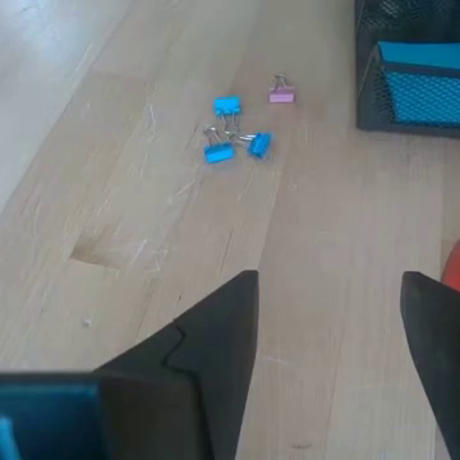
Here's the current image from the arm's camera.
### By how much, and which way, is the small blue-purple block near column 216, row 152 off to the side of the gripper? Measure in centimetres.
4.9 to the left

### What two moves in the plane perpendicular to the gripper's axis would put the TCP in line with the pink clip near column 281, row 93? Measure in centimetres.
1.2 to the left, 4.3 up

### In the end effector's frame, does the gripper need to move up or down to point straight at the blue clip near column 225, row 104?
up

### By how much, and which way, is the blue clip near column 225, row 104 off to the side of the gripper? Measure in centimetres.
4.6 to the left

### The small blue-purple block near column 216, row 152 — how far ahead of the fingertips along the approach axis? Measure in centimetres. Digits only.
14.7

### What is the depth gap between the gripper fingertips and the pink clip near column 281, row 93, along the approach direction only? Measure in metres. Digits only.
0.188

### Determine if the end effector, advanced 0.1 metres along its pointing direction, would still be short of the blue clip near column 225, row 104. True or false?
true

